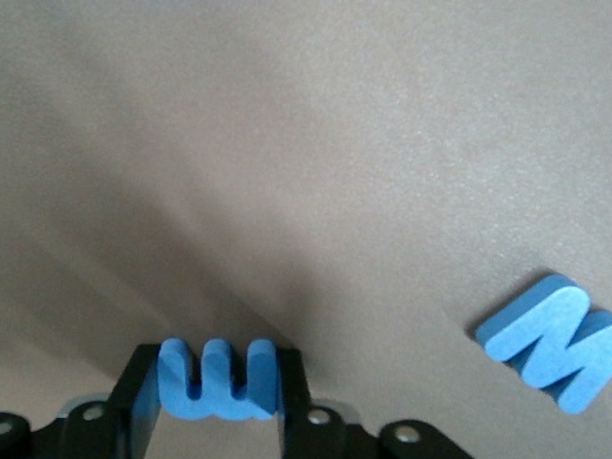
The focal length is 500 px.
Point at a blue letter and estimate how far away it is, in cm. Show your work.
Position in the image: (563, 350)
Endpoints: (510, 303), (609, 380)
Span in pixels = √((609 − 510)² + (380 − 303)²) = 125 px
Physical span ≈ 3.7 cm
Depth = focal length × physical span ÷ span in pixels = 500 × 3.7 ÷ 125 = 14.8 cm
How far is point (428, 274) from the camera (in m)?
0.145
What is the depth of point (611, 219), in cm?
13.9
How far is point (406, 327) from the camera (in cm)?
15.0
